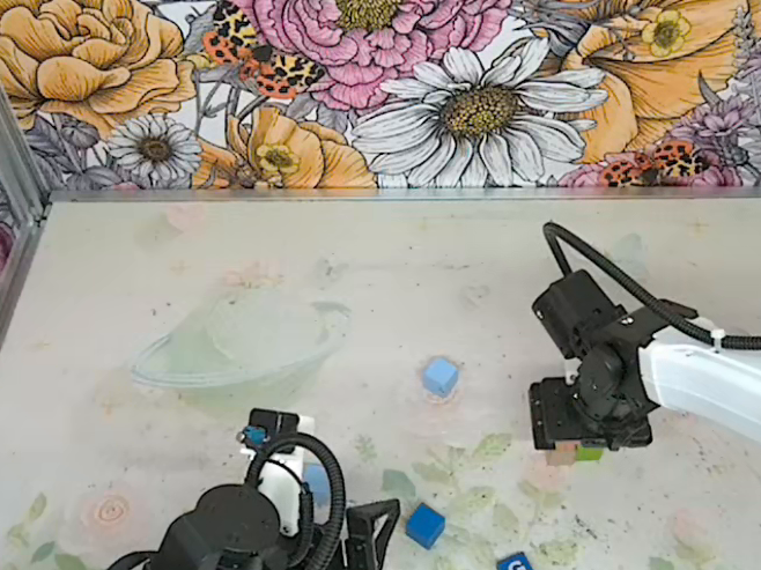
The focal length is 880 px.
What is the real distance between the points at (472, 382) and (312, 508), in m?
0.47
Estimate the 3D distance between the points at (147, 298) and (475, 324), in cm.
42.1
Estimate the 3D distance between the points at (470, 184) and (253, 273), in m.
0.34
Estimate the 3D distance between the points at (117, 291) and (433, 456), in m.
0.47
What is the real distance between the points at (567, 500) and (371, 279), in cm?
37.8
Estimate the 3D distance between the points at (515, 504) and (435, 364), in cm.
18.8
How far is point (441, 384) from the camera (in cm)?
100.6
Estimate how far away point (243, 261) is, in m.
1.16
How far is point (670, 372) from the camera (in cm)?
66.1
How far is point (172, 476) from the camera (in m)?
0.97
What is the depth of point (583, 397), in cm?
81.0
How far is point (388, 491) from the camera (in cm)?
95.1
